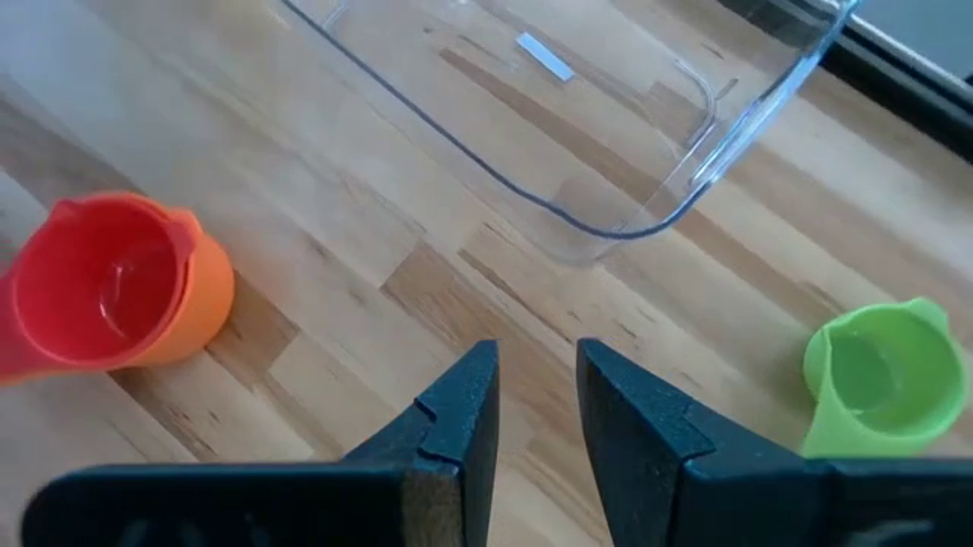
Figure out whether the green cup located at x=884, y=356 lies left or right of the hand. right
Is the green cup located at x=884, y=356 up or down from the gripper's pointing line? down
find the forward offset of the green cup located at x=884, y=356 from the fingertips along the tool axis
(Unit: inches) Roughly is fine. about 5 in
